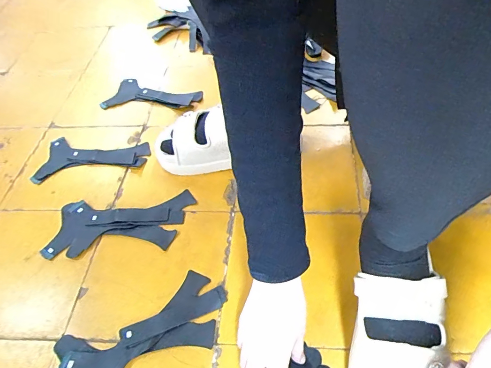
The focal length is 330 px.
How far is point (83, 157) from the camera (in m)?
0.616
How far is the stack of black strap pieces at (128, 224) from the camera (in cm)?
53.0
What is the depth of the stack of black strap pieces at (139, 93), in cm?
71.4
